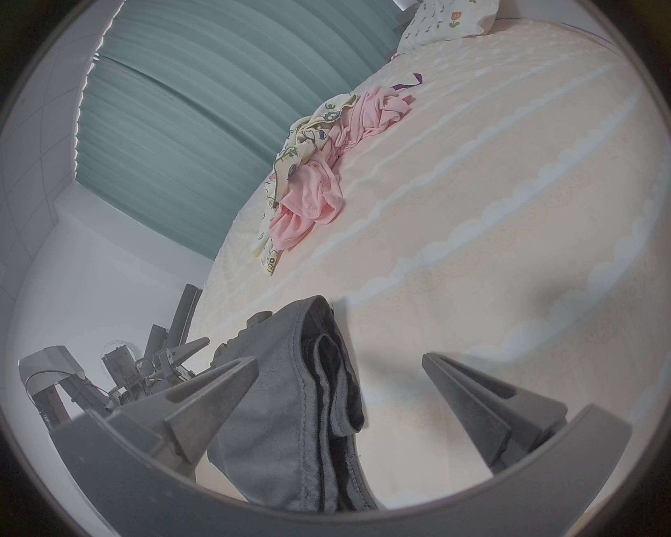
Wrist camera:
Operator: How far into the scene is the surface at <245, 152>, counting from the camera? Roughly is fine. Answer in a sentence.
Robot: From where the picture was taken, the surface at <245, 152> is about 128 cm away.
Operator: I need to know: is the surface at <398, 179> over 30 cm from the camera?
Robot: no
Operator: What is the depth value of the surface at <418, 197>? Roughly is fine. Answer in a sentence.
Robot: The distance between the lens and the surface at <418, 197> is 15 cm.
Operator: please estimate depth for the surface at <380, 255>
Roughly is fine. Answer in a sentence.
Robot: Seen from the camera, the surface at <380, 255> lies at a depth of 16 cm.
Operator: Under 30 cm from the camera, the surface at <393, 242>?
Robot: yes
